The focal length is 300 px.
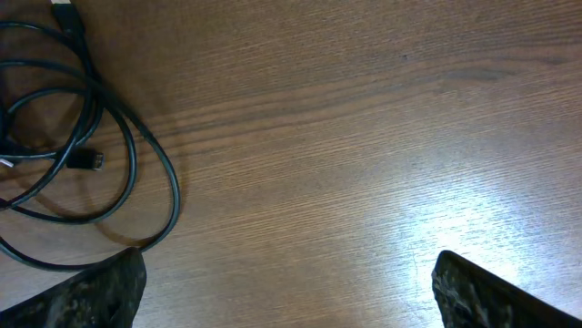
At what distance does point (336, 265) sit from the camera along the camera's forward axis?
0.272 metres

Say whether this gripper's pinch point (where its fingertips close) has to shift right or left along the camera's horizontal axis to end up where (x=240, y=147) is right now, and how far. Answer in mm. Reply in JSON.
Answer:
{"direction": "left", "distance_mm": 40}

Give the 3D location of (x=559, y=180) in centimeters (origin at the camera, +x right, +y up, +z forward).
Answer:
(23.9, -1.6, 25.8)

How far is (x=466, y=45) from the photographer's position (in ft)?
0.776

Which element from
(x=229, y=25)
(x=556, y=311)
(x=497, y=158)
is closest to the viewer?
(x=556, y=311)

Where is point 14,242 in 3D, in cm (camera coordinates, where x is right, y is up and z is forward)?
(-24.9, -7.3, 26.6)

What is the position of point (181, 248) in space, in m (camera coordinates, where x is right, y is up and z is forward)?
(-0.097, -0.078, 0.268)

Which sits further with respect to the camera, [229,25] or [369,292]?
[369,292]

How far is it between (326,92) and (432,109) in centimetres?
9.1

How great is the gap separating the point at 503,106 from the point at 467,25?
0.073 meters

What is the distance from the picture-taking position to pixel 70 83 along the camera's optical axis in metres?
0.240

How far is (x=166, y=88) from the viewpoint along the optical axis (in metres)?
0.241

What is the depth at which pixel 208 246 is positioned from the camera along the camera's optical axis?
0.267m

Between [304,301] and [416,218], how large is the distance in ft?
0.426

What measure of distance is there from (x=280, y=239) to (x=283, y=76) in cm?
14.2

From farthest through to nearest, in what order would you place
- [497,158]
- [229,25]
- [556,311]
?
[497,158], [229,25], [556,311]

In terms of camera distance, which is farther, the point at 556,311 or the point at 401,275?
the point at 401,275

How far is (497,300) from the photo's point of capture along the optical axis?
68mm

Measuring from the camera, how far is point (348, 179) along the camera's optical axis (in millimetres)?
257

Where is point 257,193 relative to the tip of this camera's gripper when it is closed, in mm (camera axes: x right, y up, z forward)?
(-27, 8, 164)

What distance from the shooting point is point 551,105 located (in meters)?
0.246

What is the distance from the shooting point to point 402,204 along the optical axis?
26.1 centimetres

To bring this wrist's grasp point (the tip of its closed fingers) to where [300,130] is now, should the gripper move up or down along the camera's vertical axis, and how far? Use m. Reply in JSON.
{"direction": "up", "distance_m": 0.062}

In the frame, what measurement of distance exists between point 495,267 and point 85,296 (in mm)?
323

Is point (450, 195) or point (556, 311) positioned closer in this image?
point (556, 311)

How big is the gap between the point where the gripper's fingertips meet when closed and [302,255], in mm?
182

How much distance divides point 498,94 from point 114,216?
348 millimetres
